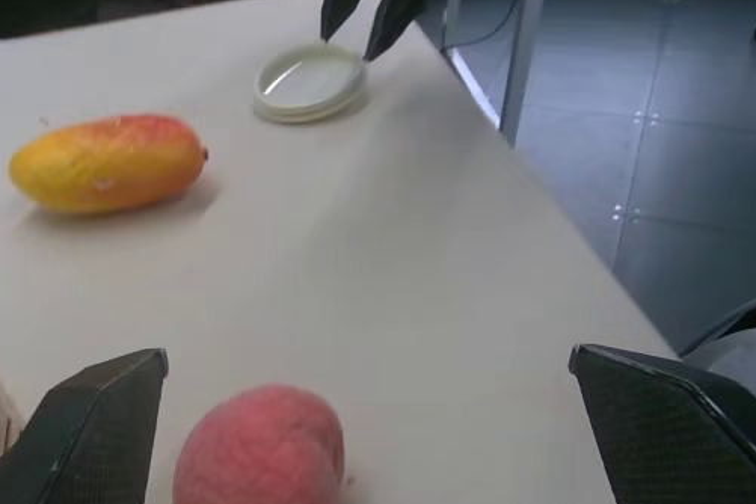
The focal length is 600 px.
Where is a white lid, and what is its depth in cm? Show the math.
Location: (313, 80)
Opposite edges: (255, 82), (362, 82)
Span in pixels = 362 - 255 = 107 px
Real span ≈ 8.0 cm
Distance = focal length · real span / span in pixels = 600 · 8.0 / 107 = 44.9 cm
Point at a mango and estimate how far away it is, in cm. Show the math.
Location: (126, 162)
Opposite edges: (16, 184), (201, 146)
Span in pixels = √((201 - 16)² + (184 - 146)²) = 189 px
Real span ≈ 10.8 cm
Distance = focal length · real span / span in pixels = 600 · 10.8 / 189 = 34.3 cm
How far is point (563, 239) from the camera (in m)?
0.306
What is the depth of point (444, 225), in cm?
31.9
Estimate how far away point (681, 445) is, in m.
0.073
